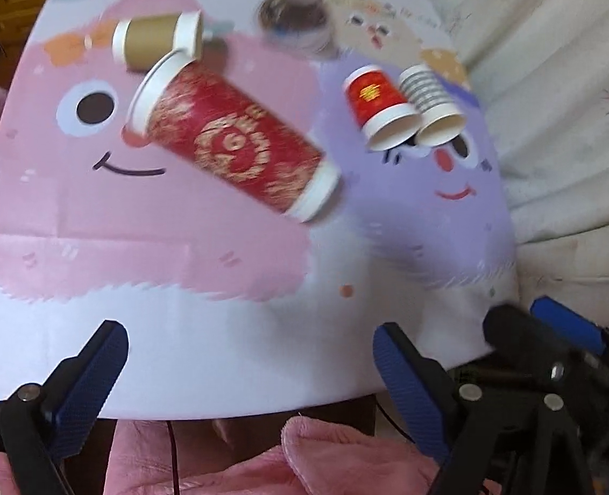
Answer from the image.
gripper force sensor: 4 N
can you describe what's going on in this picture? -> several cups are on a table covered with a cartoon-print cloth in pink, purple and white. black gripper fingers with blue pads show at the bottom, with some pink fabric below the table edge. there's pale draped fabric off to the right.
depth from camera for the small red cup at (380, 108) -> 35.7 cm
Which has the larger depth value, the point at (296, 14) or the small brown cup at (156, 38)? -> the point at (296, 14)
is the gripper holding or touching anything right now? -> no, it looks empty
depth of the cartoon cloth at (164, 329) -> 28.8 cm
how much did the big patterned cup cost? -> i can't tell its price from a photo.
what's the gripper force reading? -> 4 N
Along the viewing direction, how far away is the checked cup at (431, 105)? -> 39.2 cm
